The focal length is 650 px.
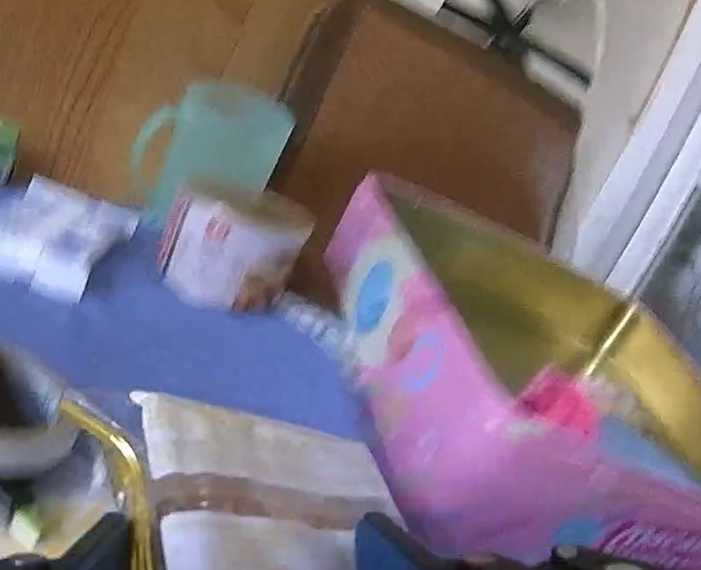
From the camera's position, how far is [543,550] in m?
0.262

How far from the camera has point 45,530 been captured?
167 millimetres

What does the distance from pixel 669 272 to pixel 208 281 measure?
23.82 inches

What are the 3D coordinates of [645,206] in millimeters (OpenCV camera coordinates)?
(370, -106, 754)

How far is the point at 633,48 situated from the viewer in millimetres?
677

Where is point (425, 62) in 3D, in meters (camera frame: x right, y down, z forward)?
(0.068, -0.191, 0.535)

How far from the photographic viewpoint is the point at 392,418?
0.976 feet

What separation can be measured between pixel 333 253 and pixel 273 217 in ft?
0.364

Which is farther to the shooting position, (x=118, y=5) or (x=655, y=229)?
(x=655, y=229)

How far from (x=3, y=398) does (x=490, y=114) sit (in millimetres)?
512

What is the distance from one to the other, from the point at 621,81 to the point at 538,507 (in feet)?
1.991

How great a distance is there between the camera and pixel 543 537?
25.7 cm

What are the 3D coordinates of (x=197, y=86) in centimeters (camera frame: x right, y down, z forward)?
(-10.1, -13.9, 42.6)

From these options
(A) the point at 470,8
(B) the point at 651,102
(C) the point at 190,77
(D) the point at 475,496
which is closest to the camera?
(D) the point at 475,496

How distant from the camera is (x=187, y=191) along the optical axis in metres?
0.349

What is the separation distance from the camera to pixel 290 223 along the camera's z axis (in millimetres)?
373

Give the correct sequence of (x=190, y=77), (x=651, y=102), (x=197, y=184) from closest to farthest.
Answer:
1. (x=197, y=184)
2. (x=190, y=77)
3. (x=651, y=102)

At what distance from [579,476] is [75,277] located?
0.802ft

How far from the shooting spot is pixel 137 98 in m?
0.467

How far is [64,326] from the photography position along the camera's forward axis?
0.269m

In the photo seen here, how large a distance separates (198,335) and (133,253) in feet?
0.274

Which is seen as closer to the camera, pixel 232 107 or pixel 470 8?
pixel 232 107

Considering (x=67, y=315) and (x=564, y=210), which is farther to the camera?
(x=564, y=210)
